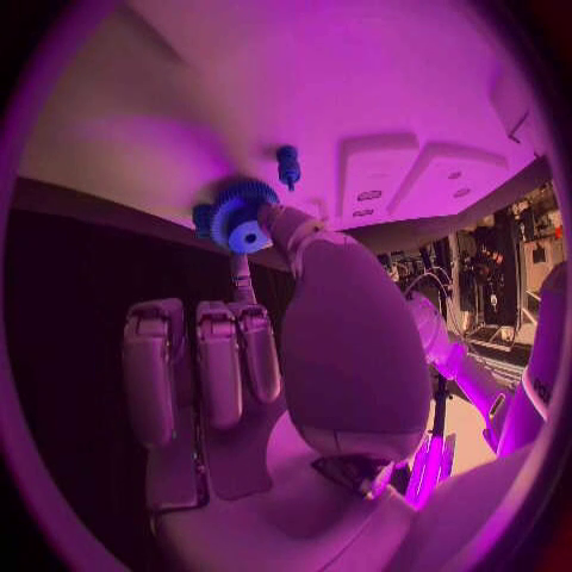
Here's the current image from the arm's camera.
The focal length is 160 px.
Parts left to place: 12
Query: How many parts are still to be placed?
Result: 12 parts
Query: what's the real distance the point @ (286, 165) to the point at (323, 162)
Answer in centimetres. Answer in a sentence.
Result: The direct distance between the point @ (286, 165) and the point at (323, 162) works out to 3.3 cm.
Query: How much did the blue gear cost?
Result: The photo can't show what the gear cost.
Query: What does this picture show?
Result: A robot hand is holding a blue toothed part by a pale surface under purple light, with equipment and cables in the background.
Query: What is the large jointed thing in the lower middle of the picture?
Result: It is a robot hand with several fingers.
